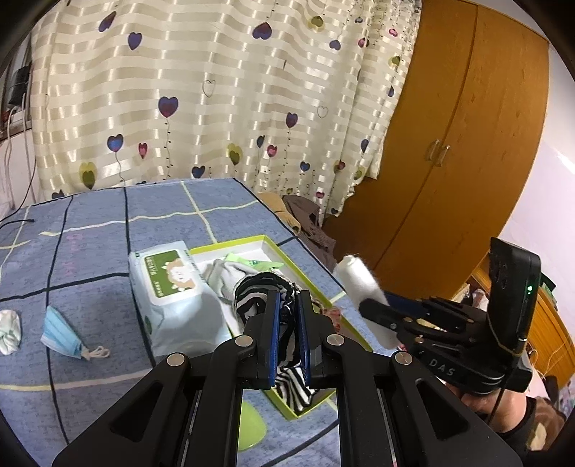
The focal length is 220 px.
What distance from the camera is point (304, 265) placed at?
1.393ft

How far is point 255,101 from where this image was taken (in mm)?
578

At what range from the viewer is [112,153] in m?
0.40

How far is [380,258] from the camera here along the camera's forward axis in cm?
103.9

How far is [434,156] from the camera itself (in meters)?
0.73

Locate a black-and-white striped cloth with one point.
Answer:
(257, 291)

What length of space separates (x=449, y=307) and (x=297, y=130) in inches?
32.59

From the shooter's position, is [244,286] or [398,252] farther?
[398,252]

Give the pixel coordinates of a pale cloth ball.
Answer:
(9, 330)

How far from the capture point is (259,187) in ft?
2.84

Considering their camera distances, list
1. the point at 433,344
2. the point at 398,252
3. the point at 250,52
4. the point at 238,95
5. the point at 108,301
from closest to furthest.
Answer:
the point at 433,344 < the point at 108,301 < the point at 250,52 < the point at 238,95 < the point at 398,252

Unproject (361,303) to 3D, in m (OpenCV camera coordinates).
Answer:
(0.069, 0.057, 0.189)

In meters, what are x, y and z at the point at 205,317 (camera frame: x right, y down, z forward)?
(-0.090, 0.085, 0.225)

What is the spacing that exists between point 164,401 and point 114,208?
1.642ft

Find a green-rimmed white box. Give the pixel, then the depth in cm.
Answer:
(272, 246), 40.8 cm

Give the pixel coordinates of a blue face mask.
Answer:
(59, 332)

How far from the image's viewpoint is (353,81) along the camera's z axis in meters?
0.67

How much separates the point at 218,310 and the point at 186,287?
45mm

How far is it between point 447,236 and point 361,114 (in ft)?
2.09

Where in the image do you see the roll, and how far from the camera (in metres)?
[359, 280], 0.187 metres

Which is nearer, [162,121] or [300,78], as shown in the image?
[162,121]

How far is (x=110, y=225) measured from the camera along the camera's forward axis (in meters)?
0.34
